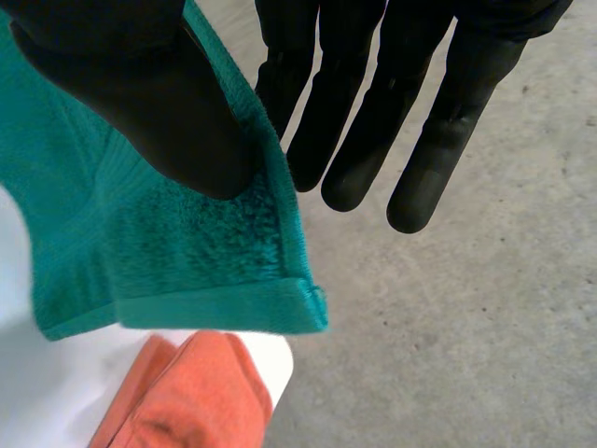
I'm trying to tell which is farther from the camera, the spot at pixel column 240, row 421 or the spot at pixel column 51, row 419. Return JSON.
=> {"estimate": "spot at pixel column 240, row 421"}
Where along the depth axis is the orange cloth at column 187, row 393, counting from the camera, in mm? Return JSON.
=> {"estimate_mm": 406}
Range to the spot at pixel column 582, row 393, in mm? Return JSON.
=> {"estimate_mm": 638}
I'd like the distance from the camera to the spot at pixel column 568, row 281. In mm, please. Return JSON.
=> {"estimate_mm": 613}
